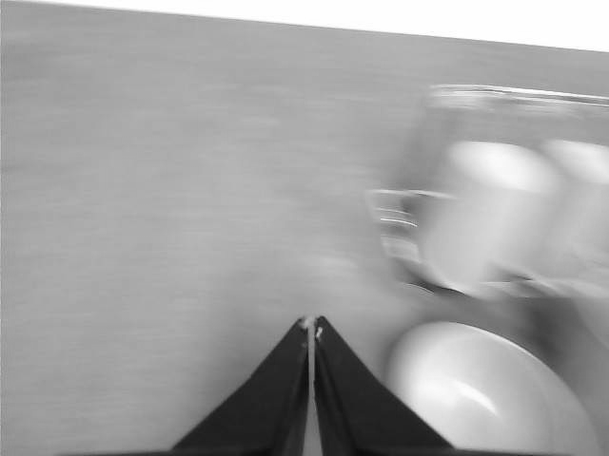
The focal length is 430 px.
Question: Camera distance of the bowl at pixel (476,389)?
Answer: About 339 mm

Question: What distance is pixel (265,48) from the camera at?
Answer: About 660 mm

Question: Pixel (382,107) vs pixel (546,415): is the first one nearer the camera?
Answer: No

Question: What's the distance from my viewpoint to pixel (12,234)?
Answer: About 398 mm

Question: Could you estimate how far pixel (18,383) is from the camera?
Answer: About 318 mm

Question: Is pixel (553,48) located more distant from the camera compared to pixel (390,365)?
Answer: Yes

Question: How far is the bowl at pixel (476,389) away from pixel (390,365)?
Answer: About 68 mm

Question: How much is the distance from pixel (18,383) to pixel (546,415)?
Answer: About 384 mm

